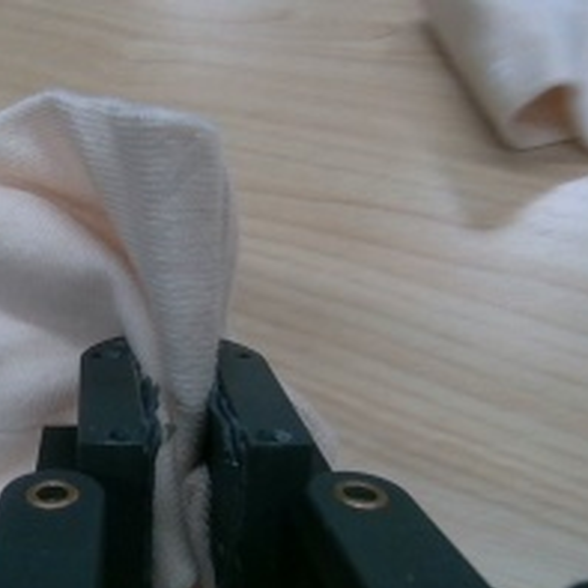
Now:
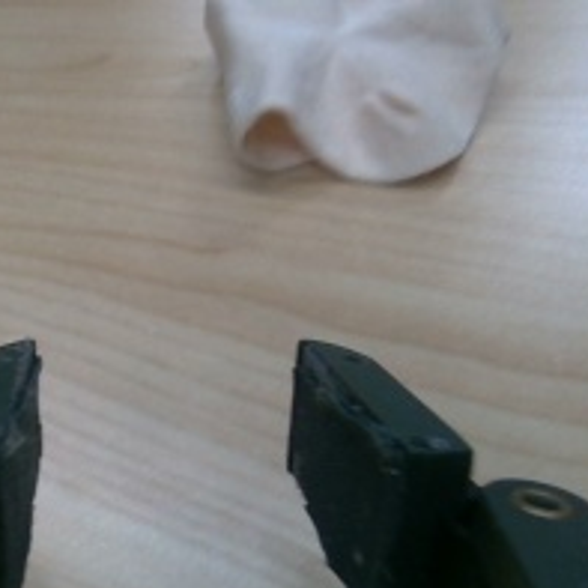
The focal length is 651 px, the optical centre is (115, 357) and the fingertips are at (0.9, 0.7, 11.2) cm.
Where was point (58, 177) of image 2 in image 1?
[274, 138]
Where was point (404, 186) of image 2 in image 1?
out of view
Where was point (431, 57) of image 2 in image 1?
out of view
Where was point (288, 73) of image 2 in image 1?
[570, 46]
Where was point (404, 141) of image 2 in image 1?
out of view
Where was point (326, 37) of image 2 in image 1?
[585, 12]
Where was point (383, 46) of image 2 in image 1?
out of view
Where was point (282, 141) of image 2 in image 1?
[544, 117]
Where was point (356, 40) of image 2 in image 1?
out of view
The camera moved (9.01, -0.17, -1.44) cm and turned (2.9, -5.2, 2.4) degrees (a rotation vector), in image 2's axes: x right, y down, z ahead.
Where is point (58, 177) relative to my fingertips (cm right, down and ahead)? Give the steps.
Match in image 1: (274, 138)
Lens distortion: small
With the camera's turn undone = (274, 138) rotated by (-2.9, 5.2, -2.4) degrees = (326, 161)
Parallax in x = 326 − 58 = 268 px
Pixels from centre = 326 − 115 = 211 px
Depth = (focal length × move right − pixels from centre × move ahead) / parallax = (651 × 9.01 − 211 × (-1.44)) / 268 = (5865.51 − (-303.84)) / 268 = 6169.35 / 268 = 23.0 cm
Right of the camera = (x − centre x) × depth / focal length = (58 − 115) × 23.0 / 651 = -2.0 cm
Down from the camera = (y − centre y) × depth / focal length = (177 − 357) × 23.0 / 651 = -6.4 cm
From the fingertips = (right, down, depth) − fingertips = (-2.0, -6.4, 23.0) − (0.9, 0.7, 11.2) = (-2.9, -7.1, 11.8) cm
Between the fingers? no
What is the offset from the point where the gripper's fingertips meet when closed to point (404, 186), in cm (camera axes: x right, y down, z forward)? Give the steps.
Match in image 1: out of view, so can't triangulate
Estimated depth ≈ 18.8 cm
Right of the camera = (x − centre x) × depth / focal length = (404 − 115) × 18.8 / 651 = 8.3 cm
Down from the camera = (y − centre y) × depth / focal length = (186 − 357) × 18.8 / 651 = -4.9 cm
From the fingertips = (right, down, depth) − fingertips = (8.3, -4.9, 18.8) − (0.9, 0.7, 11.2) = (7.4, -5.6, 7.6) cm
Between the fingers? no
